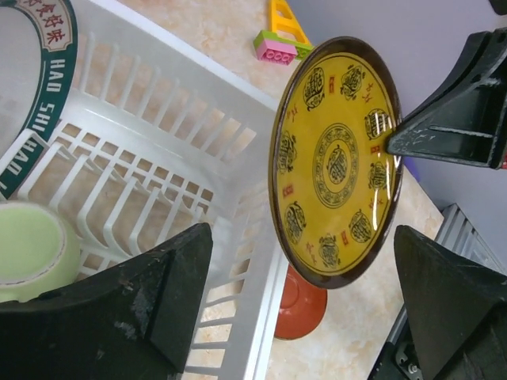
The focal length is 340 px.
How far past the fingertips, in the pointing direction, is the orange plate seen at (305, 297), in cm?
10.0 cm
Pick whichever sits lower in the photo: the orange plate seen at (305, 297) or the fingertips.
the orange plate seen at (305, 297)
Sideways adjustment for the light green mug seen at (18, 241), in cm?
18.3 cm to the left
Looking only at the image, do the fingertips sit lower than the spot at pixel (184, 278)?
no
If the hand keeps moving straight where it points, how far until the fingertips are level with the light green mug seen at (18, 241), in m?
0.035 m
